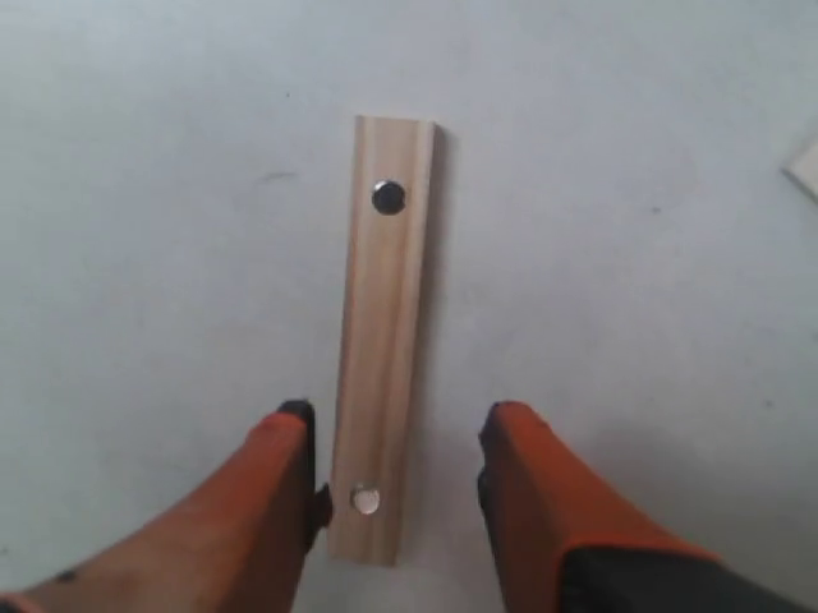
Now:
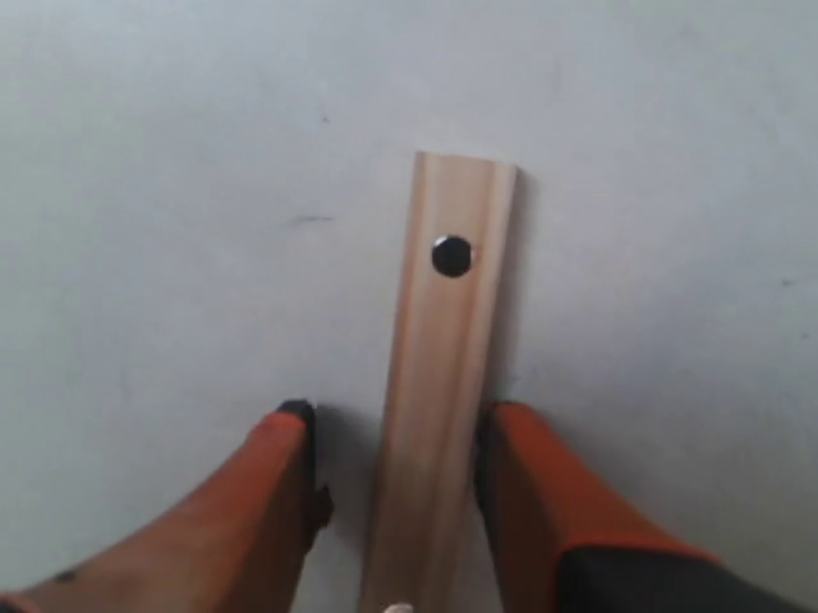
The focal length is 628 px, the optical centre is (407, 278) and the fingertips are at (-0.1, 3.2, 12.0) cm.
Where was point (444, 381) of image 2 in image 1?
[387, 304]
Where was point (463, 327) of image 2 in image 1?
[400, 256]
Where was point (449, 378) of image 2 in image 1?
[391, 301]
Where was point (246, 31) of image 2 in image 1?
[222, 27]
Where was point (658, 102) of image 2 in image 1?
[544, 63]
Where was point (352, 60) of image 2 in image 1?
[305, 46]
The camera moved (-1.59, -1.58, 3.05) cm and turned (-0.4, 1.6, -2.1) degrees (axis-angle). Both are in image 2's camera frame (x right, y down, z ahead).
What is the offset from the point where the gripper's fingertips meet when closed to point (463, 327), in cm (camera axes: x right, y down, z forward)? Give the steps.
Match in image 1: (400, 256)
Lens distortion: small
With the camera's turn undone = (400, 256) rotated by (0.4, -1.6, 2.1) degrees = (383, 251)
Shift in x = 383 − 463 = -80 px
Pixels from centre = 383 − 407 = -24 px
Depth = (focal length × move right − pixels from centre × move ahead) / shift = (628 × (-1.59) − (-24) × 3.05) / (-80) = (-998.52 − (-73.2)) / (-80) = -925.32 / (-80) = 11.6 cm
Right of the camera = (x − centre x) × depth / focal length = (463 − 407) × 11.6 / 628 = 1.0 cm
Down from the camera = (y − centre y) × depth / focal length = (327 − 278) × 11.6 / 628 = 0.9 cm
From the fingertips = (right, down, depth) − fingertips = (1.0, 0.9, 11.6) − (-0.1, 3.2, 12.0) = (1.1, -2.3, -0.4) cm
Is that point where the fingertips would close? no
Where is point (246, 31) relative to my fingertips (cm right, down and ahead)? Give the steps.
Match in image 1: (222, 27)
Lens distortion: small
With the camera's turn undone = (222, 27) rotated by (0.4, -1.6, 2.1) degrees = (212, 13)
Shift in x = 212 − 246 = -34 px
Pixels from centre = 212 − 407 = -195 px
Depth = (focal length × move right − pixels from centre × move ahead) / shift = (628 × (-1.59) − (-195) × 3.05) / (-34) = (-998.52 − (-594.75)) / (-34) = -403.77 / (-34) = 11.9 cm
Right of the camera = (x − centre x) × depth / focal length = (246 − 407) × 11.9 / 628 = -3.1 cm
Down from the camera = (y − centre y) × depth / focal length = (31 − 278) × 11.9 / 628 = -4.7 cm
From the fingertips = (right, down, depth) − fingertips = (-3.1, -4.7, 11.9) − (-0.1, 3.2, 12.0) = (-3.0, -7.9, -0.1) cm
Is that point where the fingertips would close? no
